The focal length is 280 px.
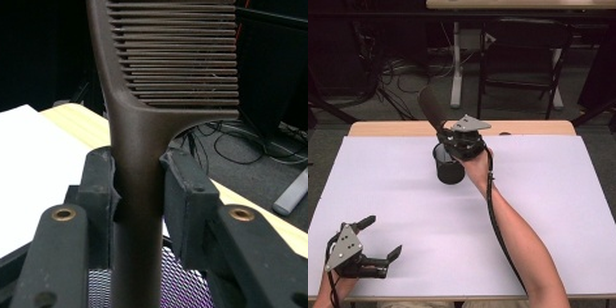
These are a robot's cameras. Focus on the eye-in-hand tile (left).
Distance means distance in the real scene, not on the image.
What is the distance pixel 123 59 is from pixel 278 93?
149.5 cm

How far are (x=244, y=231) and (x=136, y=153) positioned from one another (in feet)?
0.126

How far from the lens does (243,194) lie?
1368 mm

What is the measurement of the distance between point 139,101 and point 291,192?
4.659ft

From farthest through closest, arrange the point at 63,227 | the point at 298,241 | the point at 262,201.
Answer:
the point at 262,201 > the point at 298,241 > the point at 63,227

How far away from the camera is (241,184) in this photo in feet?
4.657

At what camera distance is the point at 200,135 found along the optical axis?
1744mm

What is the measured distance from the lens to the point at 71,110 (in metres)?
0.483

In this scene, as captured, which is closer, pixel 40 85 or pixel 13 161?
pixel 13 161

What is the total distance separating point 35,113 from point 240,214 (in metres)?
0.413

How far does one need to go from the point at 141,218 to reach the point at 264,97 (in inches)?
61.56

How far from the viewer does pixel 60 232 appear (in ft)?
0.197

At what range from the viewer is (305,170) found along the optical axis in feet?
4.955

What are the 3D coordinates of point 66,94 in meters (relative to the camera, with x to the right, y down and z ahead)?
(-0.395, -0.267, 1.228)

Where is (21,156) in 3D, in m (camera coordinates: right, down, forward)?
(-0.166, 0.002, 0.335)

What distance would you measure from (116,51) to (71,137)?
318 mm

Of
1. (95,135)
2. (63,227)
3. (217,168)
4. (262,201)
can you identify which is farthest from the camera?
(217,168)

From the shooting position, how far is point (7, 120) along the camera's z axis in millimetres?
392

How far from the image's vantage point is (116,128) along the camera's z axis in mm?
89

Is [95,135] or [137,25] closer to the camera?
[137,25]

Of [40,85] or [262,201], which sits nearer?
[40,85]

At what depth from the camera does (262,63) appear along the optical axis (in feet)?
4.878

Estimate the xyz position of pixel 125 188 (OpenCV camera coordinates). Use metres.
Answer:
(-0.009, 0.011, 0.091)
